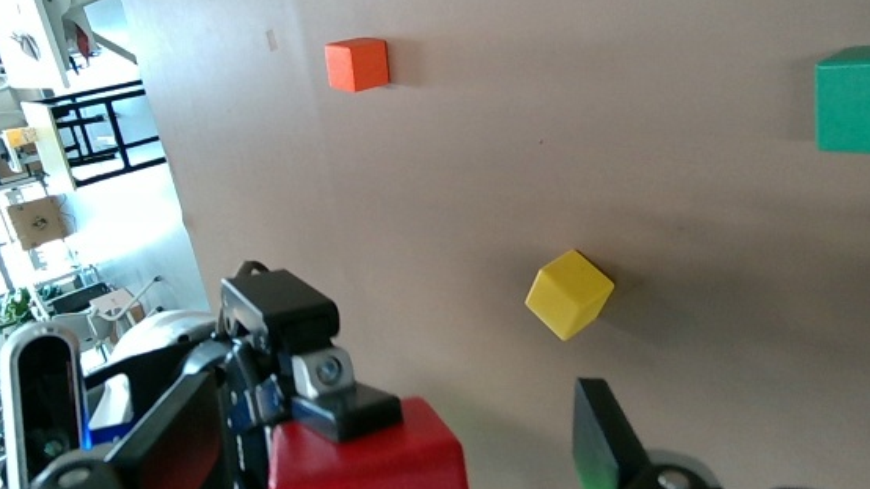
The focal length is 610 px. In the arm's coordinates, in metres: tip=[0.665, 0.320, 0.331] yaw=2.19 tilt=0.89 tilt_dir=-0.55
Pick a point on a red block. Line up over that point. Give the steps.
Red block: at (387, 488)
Going straight down, the gripper lands at: (827, 112)
Error right in the picture ≈ -0.007 m
Error up in the picture ≈ -0.043 m
Picture right, in the arm's axes = (cos(yaw), sin(yaw)) = (cos(2.19), sin(2.19)) = (-0.580, 0.814)
Picture up, in the arm's axes = (-sin(yaw), cos(yaw)) = (-0.814, -0.580)
Move = error right · picture right + error up · picture up = -0.007 · (-0.580, 0.814) + (-0.043) · (-0.814, -0.580) = (0.039, 0.019) m
New position = tip + move = (0.665, 0.320) + (0.039, 0.019) = (0.704, 0.339) m
Distance to move = √(0.039² + 0.019²) = 0.043 m
Lined up to begin with (within 0.02 m)? 0.043 ≥ 0.02, so no
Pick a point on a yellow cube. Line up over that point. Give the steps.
Yellow cube: at (569, 293)
Going straight down, the gripper lands at: (827, 112)
Error right in the picture ≈ -0.145 m
Error up in the picture ≈ -0.186 m
Picture right, in the arm's axes = (cos(yaw), sin(yaw)) = (cos(2.19), sin(2.19)) = (-0.580, 0.814)
Picture up, in the arm's axes = (-sin(yaw), cos(yaw)) = (-0.814, -0.580)
Move = error right · picture right + error up · picture up = -0.145 · (-0.580, 0.814) + (-0.186) · (-0.814, -0.580) = (0.236, -0.010) m
New position = tip + move = (0.665, 0.320) + (0.236, -0.010) = (0.901, 0.310) m
Distance to move = √(0.236² + (-0.010)²) = 0.236 m
Lined up to begin with (within 0.02 m)? 0.236 ≥ 0.02, so no
